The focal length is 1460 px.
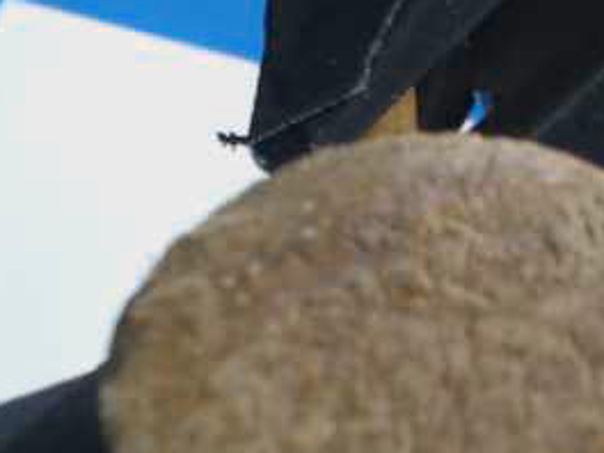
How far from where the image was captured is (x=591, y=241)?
0.098 metres

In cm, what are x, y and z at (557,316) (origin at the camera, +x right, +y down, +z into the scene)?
(1.6, 0.6, 9.3)

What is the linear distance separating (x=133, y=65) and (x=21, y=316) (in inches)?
5.48

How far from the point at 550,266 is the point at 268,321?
0.062ft

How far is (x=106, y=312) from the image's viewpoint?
0.453m

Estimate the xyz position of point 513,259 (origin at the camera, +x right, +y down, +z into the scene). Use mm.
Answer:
(14, 2, 97)

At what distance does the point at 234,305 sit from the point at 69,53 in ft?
1.540

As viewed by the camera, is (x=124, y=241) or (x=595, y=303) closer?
(x=595, y=303)

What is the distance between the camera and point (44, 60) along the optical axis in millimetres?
547

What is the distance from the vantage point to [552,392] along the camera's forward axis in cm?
8.8

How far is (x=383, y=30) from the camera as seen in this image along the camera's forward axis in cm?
17.9

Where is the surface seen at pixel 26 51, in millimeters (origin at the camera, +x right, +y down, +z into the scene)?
(-101, -64, 548)

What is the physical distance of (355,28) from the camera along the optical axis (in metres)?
0.181

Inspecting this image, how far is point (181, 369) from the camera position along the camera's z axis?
9.2cm

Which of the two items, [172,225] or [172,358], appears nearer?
[172,358]

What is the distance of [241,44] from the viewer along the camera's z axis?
58.1 centimetres

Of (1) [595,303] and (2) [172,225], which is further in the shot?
(2) [172,225]

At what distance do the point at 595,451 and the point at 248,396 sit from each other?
2.2 centimetres

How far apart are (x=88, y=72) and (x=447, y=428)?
47.3 centimetres

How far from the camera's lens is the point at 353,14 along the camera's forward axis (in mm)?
184

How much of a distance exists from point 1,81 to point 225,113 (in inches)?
3.14
